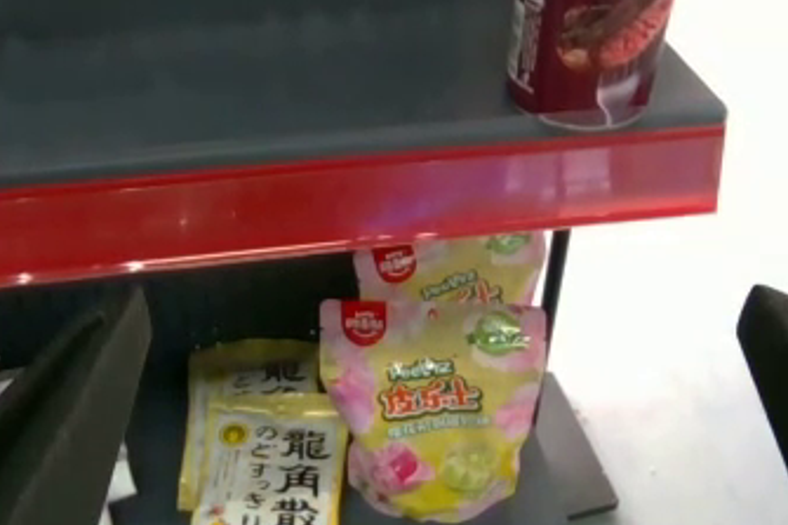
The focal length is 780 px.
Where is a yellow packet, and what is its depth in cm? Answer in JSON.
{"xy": [266, 516], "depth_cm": 67.9}
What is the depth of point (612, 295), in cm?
160.9
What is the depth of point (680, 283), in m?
1.638
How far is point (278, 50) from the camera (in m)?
0.409
